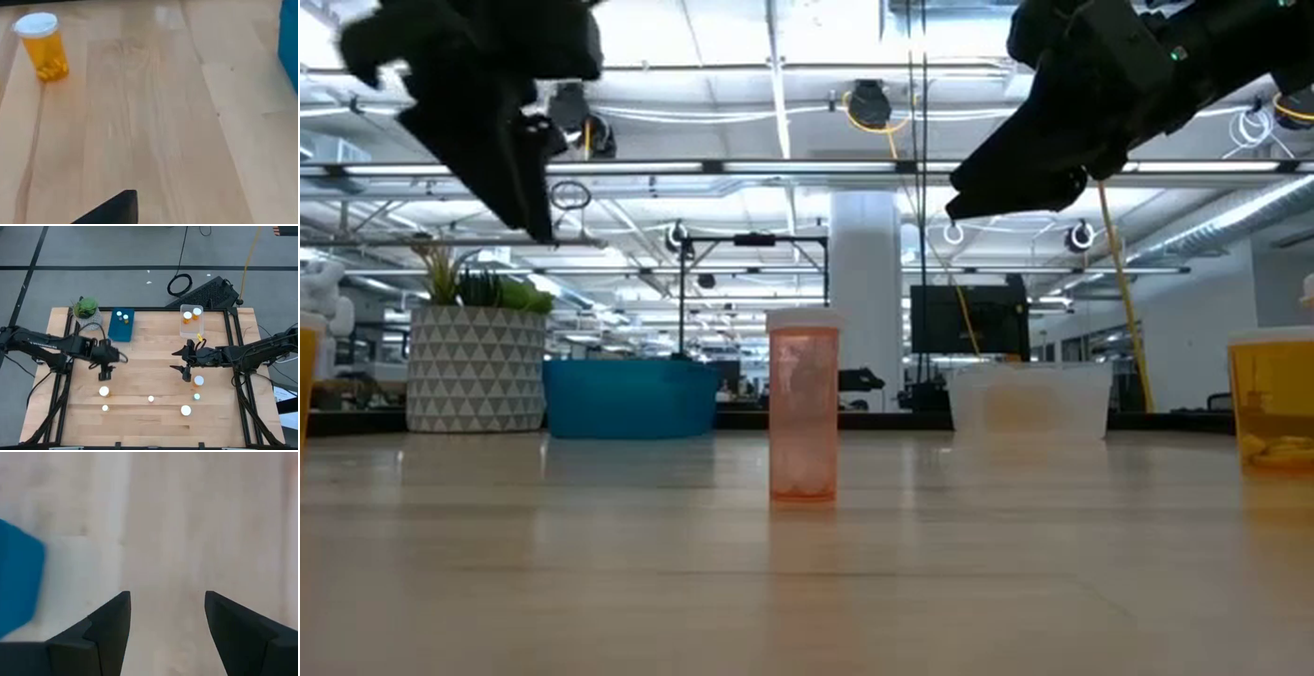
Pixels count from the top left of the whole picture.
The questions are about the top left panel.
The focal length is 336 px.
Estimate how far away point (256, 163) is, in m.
0.317
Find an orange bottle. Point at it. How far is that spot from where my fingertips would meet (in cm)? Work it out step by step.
Where the fingertips would meet: pixel (218, 202), depth ≈ 10.9 cm
Orange bottle: pixel (43, 44), depth ≈ 36.5 cm
Forward = object depth - fingertip depth = 36.5 - 10.9 = 25.6 cm
Right of the fingertips ≈ -16.7 cm
Down from the fingertips ≈ -12.8 cm
Total distance = √(forward² + right² + down²) = √(25.6² + (-16.7)² + (-12.8)²) = 33.1 cm
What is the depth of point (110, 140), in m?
0.336
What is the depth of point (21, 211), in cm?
28.1
